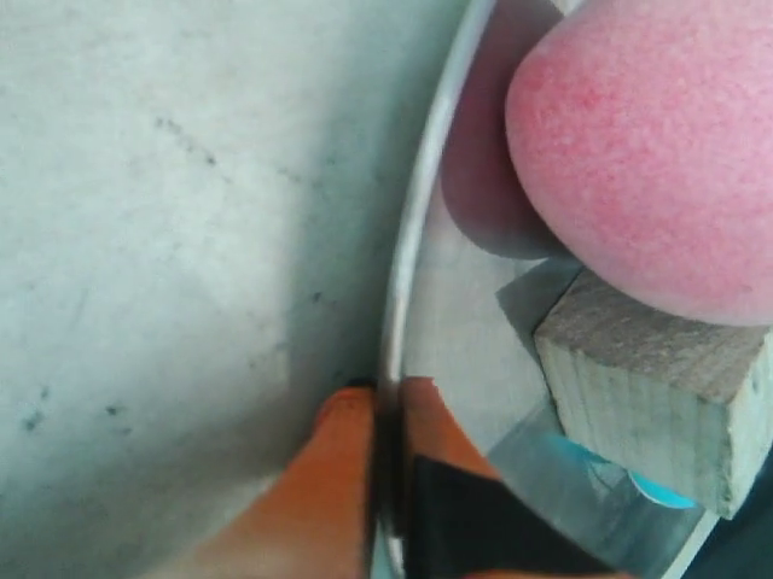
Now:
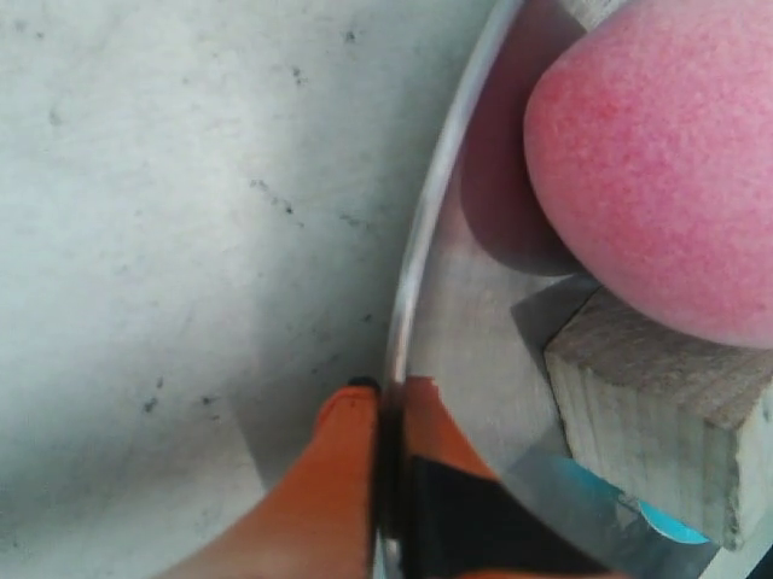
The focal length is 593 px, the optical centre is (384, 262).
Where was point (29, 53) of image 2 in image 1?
out of view
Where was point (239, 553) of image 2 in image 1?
on the gripper
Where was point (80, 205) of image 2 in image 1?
out of view
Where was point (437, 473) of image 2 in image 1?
on the gripper
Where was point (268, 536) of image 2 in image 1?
on the gripper
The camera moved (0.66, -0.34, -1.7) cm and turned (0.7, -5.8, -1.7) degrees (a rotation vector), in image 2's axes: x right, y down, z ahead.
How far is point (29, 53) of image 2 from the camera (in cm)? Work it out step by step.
Match in image 1: out of view, so can't triangulate
Estimated depth ≈ 8.9 cm
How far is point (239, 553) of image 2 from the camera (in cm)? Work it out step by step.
Match in image 1: it moves with the camera, so can't triangulate
Estimated depth ≈ 6.2 cm
